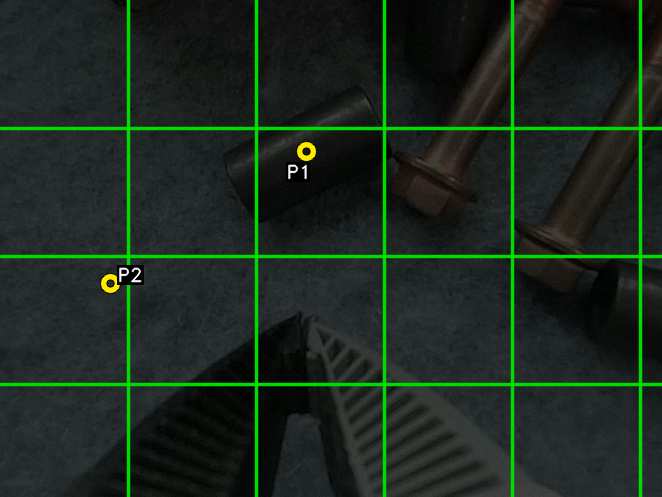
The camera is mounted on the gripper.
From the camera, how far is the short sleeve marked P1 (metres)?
around 0.130 m
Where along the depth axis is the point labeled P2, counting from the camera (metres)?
around 0.148 m
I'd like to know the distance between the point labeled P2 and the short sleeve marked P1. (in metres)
around 0.059 m
